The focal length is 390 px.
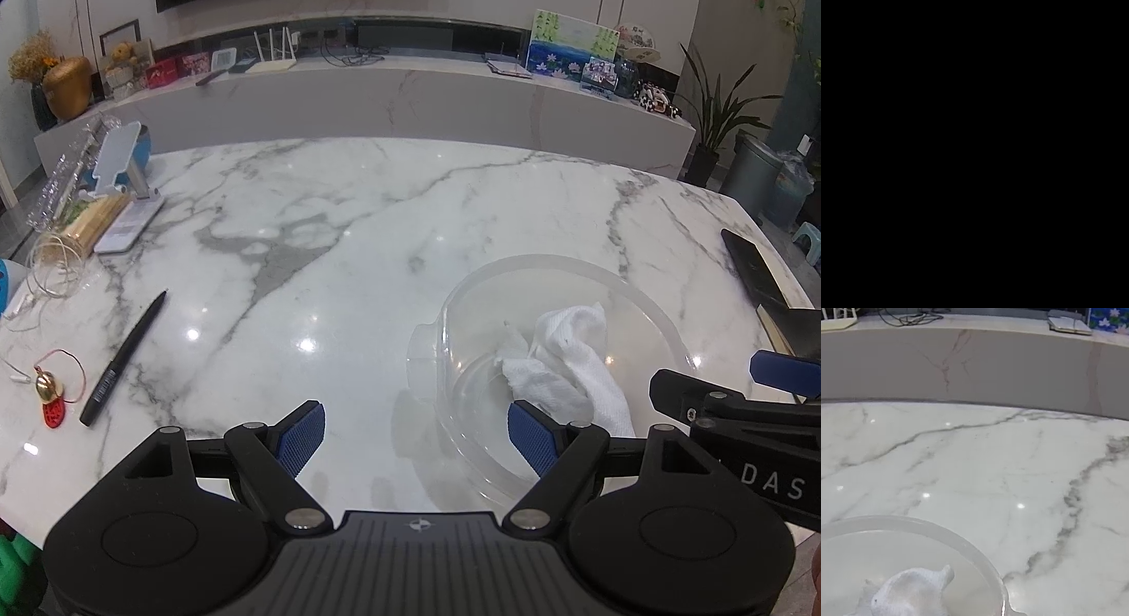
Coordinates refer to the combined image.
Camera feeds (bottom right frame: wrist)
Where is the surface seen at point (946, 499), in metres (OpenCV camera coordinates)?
(-0.028, 0.036, 0.380)

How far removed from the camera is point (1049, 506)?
375 millimetres

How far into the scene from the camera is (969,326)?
4.551ft

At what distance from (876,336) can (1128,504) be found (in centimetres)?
125.6

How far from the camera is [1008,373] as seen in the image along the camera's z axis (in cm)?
142.1

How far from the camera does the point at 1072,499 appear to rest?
0.38 m

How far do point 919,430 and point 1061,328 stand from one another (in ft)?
3.47

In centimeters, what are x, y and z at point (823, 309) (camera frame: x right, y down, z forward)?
(-63.2, -67.8, 152.4)

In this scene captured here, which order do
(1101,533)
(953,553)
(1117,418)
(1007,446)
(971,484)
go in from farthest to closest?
(1117,418), (1007,446), (971,484), (1101,533), (953,553)

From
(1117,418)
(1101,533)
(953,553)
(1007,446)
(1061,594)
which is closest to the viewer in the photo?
(953,553)

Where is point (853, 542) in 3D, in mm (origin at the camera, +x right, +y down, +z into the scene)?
(-71, 45, 220)

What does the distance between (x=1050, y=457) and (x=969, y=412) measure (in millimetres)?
145

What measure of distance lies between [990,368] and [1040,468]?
3.445ft

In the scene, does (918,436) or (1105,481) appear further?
(918,436)

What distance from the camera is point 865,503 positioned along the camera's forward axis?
37.4 cm

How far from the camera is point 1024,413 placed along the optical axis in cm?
54.5

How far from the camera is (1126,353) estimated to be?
1306 mm

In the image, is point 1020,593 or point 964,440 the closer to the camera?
point 1020,593

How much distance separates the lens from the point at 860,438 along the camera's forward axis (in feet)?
1.58

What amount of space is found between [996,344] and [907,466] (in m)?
1.05

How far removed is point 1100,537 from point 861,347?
131.9 centimetres

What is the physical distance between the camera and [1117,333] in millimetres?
1459

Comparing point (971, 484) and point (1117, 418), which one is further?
point (1117, 418)
